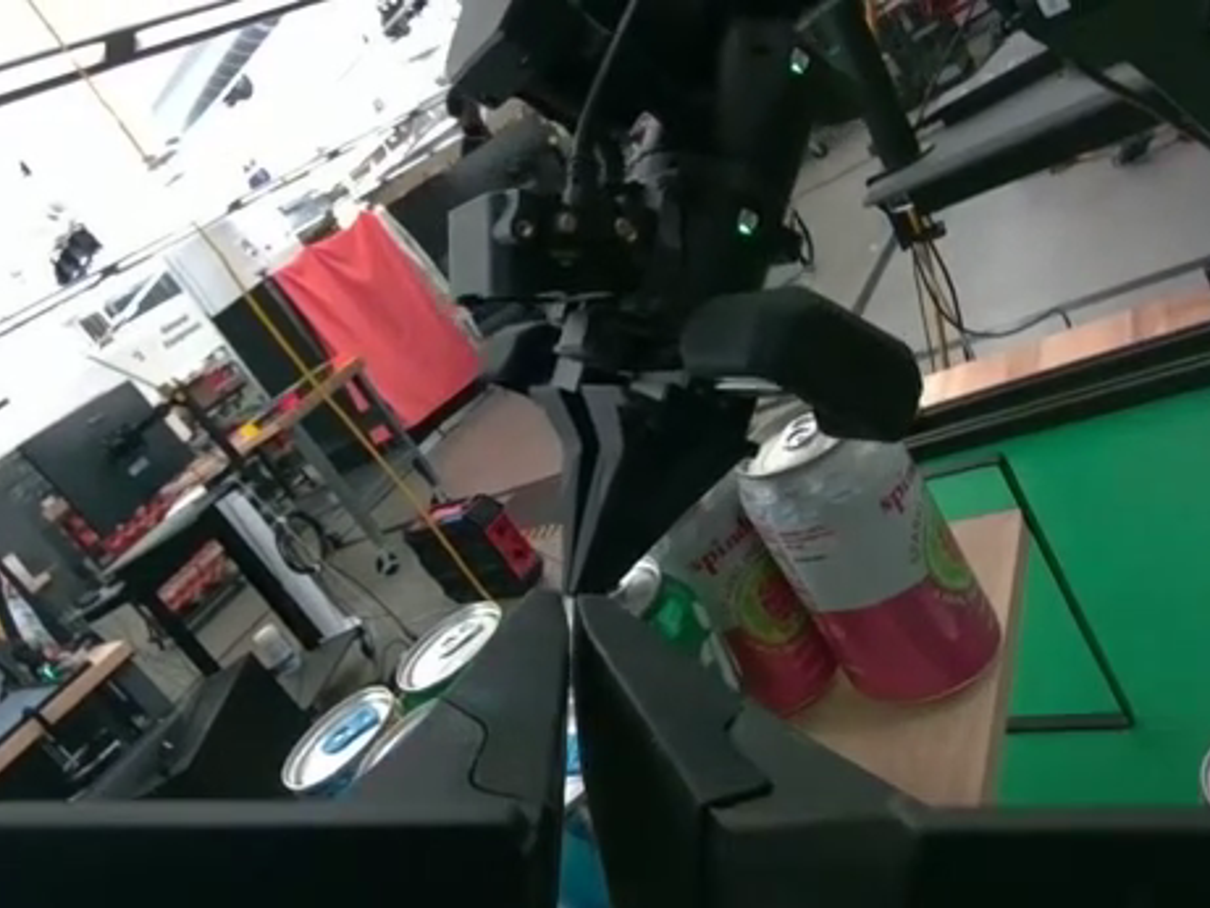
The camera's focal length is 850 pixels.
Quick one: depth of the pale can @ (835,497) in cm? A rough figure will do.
about 30 cm

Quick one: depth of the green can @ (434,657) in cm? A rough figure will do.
about 36 cm

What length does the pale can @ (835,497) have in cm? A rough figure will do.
about 12 cm

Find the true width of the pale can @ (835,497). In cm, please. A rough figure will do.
about 6 cm

